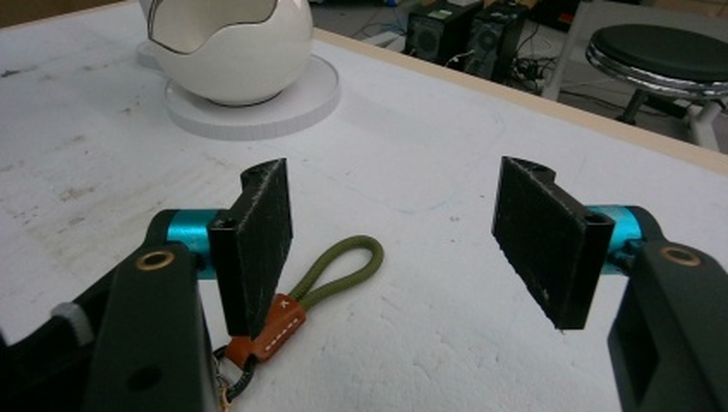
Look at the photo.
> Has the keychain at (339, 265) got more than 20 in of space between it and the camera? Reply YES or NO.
NO.
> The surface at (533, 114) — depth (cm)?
I'd say 35.7 cm.
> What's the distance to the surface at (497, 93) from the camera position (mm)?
About 402 mm.
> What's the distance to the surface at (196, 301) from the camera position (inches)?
2.4 in, roughly.
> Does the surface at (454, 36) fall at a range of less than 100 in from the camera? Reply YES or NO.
YES.
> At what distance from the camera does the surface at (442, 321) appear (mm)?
I'd estimate 197 mm.
